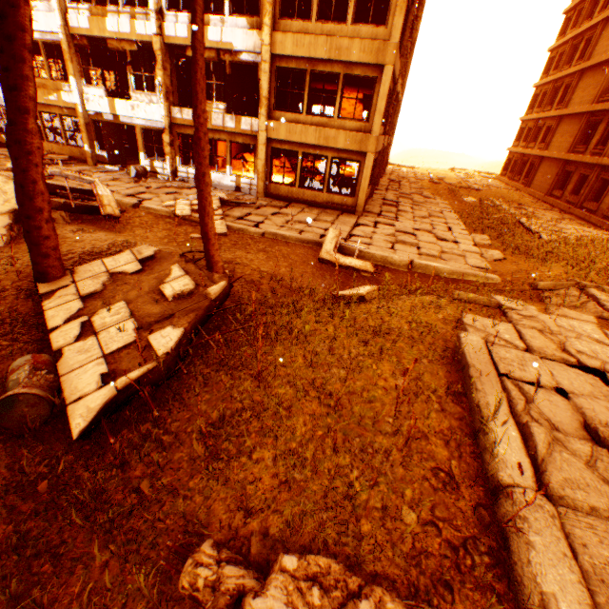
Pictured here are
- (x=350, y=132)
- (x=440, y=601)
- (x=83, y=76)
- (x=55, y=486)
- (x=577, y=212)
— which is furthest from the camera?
(x=577, y=212)

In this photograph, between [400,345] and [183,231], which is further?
[183,231]

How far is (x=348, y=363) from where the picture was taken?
421cm

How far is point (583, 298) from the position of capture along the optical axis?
7.36 metres

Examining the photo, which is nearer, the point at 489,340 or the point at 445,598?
the point at 445,598

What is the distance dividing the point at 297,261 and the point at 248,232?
102 inches

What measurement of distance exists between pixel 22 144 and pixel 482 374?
7355mm

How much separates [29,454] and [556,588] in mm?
5026

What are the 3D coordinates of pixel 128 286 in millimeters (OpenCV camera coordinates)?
(-3187, -320, 5527)

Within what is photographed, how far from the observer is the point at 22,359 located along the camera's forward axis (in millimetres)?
3979

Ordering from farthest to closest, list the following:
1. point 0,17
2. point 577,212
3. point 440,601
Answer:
point 577,212 > point 0,17 > point 440,601

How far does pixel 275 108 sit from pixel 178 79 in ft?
42.2

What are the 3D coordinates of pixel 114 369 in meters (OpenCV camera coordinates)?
(-2.56, 0.88, 4.11)

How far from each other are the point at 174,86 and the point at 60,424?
16.2 m

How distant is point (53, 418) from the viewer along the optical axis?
154 inches

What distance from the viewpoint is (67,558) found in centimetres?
276

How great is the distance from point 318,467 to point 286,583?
98cm

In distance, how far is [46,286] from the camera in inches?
216

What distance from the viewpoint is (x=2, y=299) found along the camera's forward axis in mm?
5465

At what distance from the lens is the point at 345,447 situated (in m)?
3.19

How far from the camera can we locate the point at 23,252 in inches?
266

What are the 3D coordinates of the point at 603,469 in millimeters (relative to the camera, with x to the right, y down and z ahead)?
(2975, 1641, 3027)

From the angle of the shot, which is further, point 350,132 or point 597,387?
point 350,132
